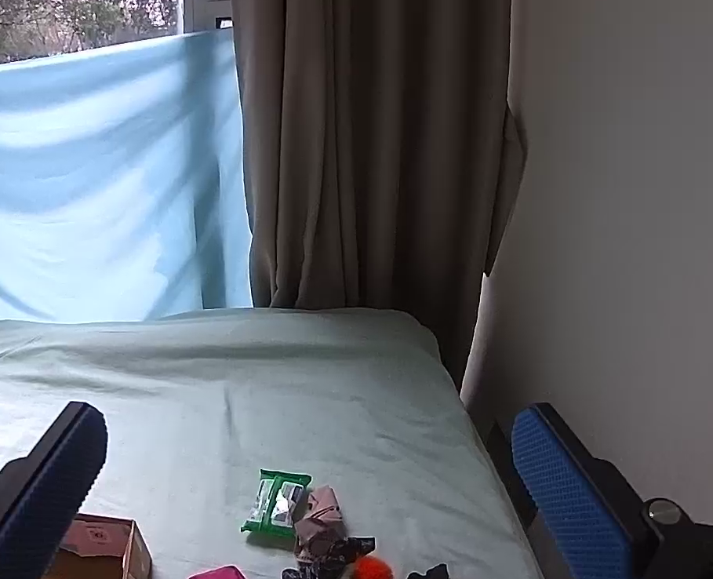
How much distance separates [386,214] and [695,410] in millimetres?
739

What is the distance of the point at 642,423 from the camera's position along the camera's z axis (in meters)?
0.593

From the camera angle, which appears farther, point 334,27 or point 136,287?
point 136,287

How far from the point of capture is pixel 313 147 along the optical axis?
88.4 cm

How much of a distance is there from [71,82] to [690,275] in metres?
1.257

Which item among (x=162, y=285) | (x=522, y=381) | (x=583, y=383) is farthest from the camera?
(x=162, y=285)

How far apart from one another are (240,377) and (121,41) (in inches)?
32.55

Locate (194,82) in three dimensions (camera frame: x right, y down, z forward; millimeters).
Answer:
(-364, -474, 988)

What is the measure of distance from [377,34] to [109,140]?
2.183 ft

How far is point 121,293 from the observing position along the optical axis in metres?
1.198

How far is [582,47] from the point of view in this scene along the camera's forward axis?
662 mm

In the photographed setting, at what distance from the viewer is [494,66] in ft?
2.818

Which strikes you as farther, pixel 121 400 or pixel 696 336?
pixel 121 400

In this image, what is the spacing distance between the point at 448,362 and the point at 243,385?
55.4 centimetres

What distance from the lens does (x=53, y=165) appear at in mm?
990

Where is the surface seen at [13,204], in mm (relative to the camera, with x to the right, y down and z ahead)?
(-882, -217, 1006)

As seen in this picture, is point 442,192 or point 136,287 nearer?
point 442,192

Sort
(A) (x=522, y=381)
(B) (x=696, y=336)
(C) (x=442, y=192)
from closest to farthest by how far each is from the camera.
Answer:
(B) (x=696, y=336), (A) (x=522, y=381), (C) (x=442, y=192)

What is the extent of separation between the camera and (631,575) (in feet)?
0.208

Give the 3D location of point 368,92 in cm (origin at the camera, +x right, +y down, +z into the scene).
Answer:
(3.0, -39.1, 91.1)

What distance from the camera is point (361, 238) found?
1081mm

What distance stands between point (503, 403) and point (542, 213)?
426mm

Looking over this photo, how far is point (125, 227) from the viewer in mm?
1112
